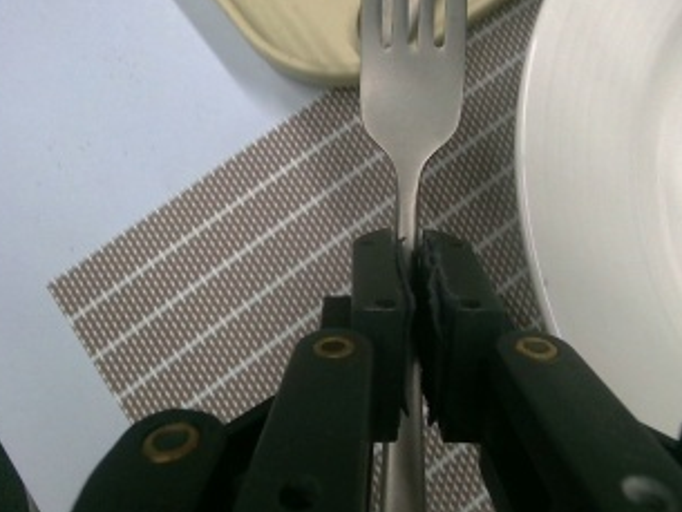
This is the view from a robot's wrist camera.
[INFO] the fork located at <410, 81> camera depth: 4 inches
[INFO] the surface at <602, 499> z-depth: 2 inches
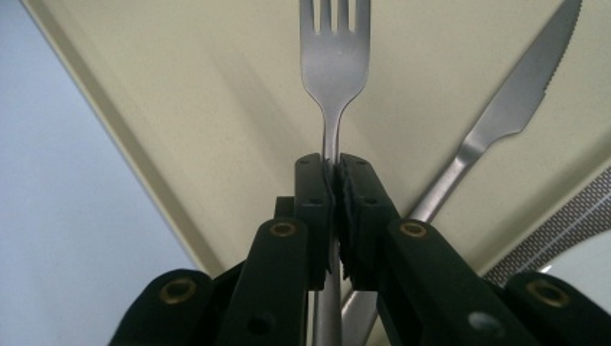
[INFO] the knife located at <513, 101> camera depth: 6 inches
[INFO] the steel fork located at <335, 59> z-depth: 4 inches
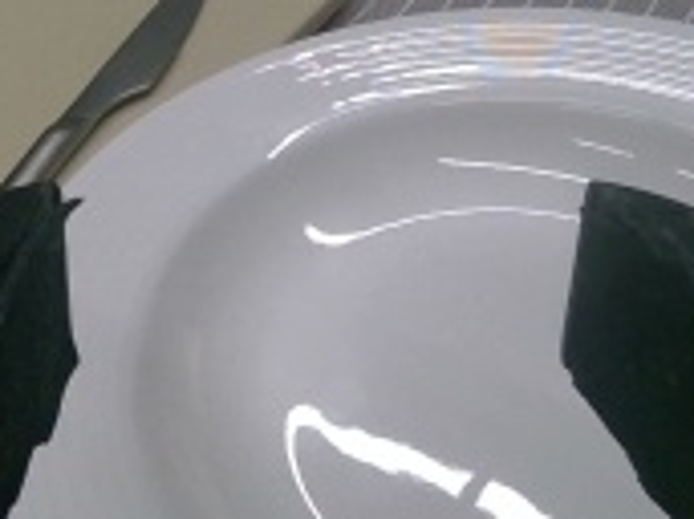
[INFO] the plate located at <529, 346> camera depth: 8 inches
[INFO] the surface at <359, 229> z-depth: 9 inches
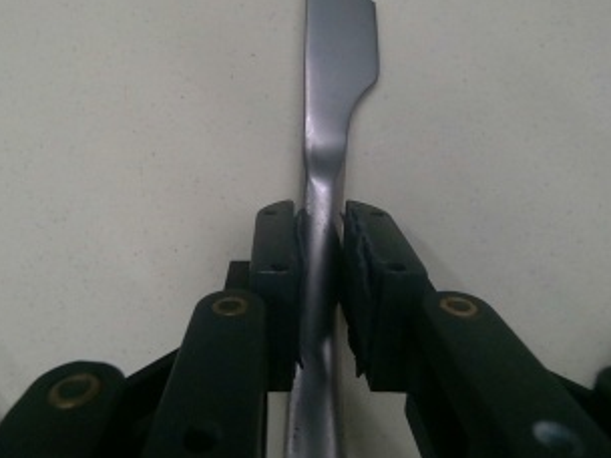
[INFO] the bare beige tray located at <61, 139> camera depth: 5 inches
[INFO] the surface at <376, 153> z-depth: 5 inches
